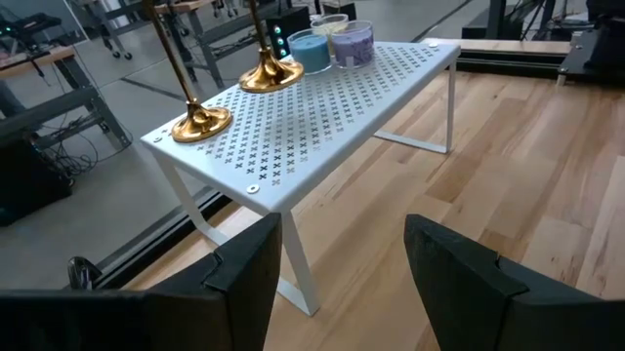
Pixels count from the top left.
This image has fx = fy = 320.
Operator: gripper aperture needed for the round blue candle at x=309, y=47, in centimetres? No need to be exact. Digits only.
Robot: 4
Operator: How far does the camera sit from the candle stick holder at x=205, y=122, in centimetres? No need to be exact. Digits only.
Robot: 34
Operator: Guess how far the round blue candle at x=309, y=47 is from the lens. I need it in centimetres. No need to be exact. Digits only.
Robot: 40
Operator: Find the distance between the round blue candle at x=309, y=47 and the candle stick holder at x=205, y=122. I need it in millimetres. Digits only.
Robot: 164
